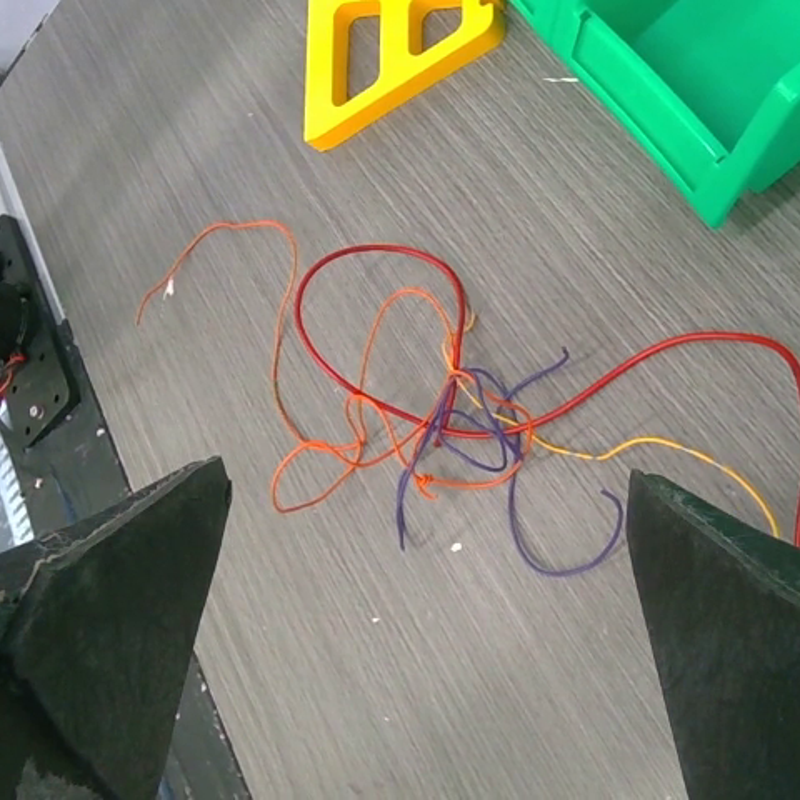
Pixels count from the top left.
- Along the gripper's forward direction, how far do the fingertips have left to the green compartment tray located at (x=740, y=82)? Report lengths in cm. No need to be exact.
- 23cm
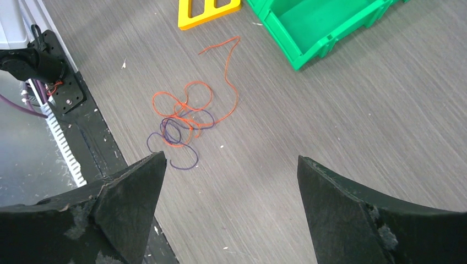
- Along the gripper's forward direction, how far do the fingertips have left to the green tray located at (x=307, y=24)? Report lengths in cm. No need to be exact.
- 34cm
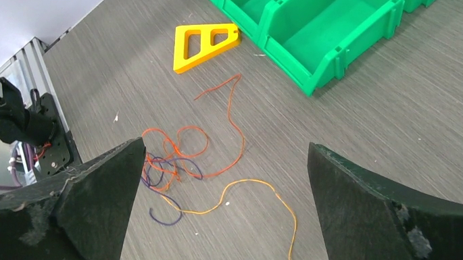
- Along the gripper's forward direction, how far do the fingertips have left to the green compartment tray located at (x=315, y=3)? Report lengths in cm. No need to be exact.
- 33cm
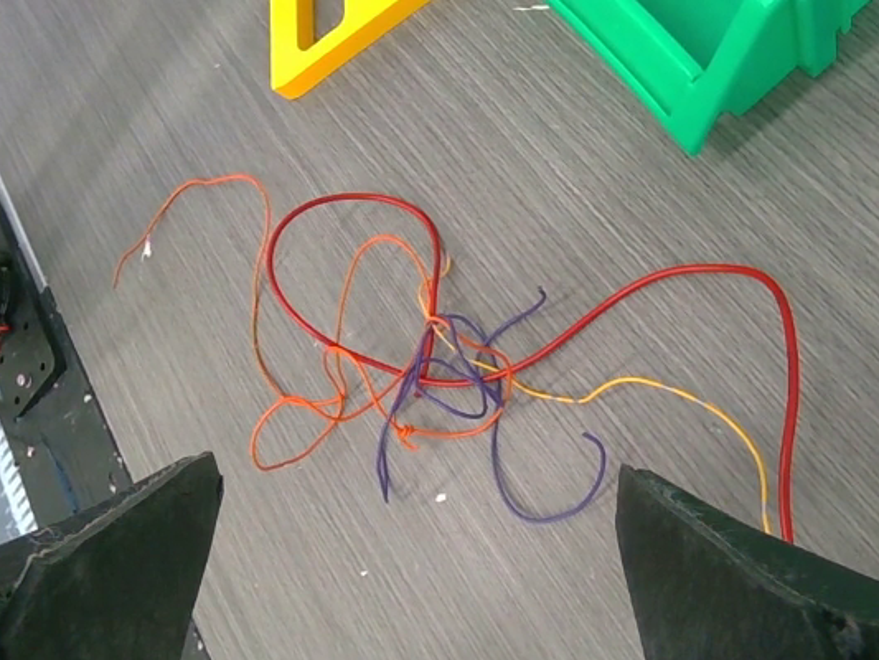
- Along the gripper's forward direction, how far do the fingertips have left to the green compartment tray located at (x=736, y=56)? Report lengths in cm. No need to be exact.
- 15cm
